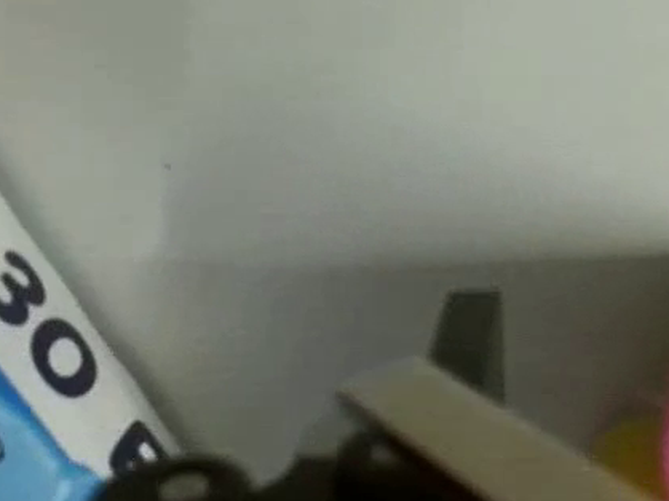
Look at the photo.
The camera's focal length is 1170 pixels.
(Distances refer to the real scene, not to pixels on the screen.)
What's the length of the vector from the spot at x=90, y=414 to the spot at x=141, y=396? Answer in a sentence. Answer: The spot at x=90, y=414 and the spot at x=141, y=396 are 0.8in apart.
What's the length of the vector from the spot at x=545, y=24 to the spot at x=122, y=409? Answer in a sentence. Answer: The spot at x=545, y=24 and the spot at x=122, y=409 are 4.5in apart.
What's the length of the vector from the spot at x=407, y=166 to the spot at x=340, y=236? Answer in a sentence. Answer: The spot at x=407, y=166 and the spot at x=340, y=236 are 0.8in apart.
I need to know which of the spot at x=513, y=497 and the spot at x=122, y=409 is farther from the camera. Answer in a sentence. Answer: Of the spot at x=513, y=497 and the spot at x=122, y=409, the one with the larger depth is the spot at x=122, y=409.
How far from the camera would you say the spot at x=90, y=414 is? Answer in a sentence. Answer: From where the picture was taken, the spot at x=90, y=414 is about 9.7in away.
